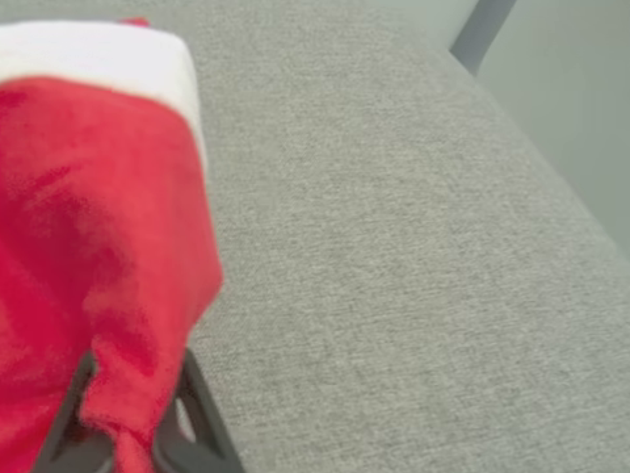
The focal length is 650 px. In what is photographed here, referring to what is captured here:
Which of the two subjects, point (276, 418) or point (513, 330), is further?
point (513, 330)

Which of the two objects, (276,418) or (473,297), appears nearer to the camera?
(276,418)

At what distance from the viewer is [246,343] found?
0.622 feet

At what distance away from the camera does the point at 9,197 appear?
4.01 inches

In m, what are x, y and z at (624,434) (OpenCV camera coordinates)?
(0.090, 0.060, 0.222)

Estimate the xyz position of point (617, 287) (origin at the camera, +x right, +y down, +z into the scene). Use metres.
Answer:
(0.103, 0.019, 0.269)

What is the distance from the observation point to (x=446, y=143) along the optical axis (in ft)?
0.968

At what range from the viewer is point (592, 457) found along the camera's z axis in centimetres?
21.2

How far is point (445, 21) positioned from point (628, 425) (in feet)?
2.285

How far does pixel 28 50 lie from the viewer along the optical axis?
0.355 feet

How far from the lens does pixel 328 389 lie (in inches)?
7.50

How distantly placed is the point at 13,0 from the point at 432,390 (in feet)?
0.738

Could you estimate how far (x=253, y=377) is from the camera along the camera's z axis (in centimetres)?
18.3

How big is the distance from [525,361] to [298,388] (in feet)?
0.257

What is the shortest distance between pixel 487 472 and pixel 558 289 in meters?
0.085

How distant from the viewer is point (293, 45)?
12.29 inches

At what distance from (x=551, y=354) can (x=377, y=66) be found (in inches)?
5.97

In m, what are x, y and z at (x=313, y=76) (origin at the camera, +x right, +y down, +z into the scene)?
(-0.002, -0.068, 0.297)

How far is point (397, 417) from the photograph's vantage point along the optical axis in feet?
0.635

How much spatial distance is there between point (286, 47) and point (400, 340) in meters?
0.155
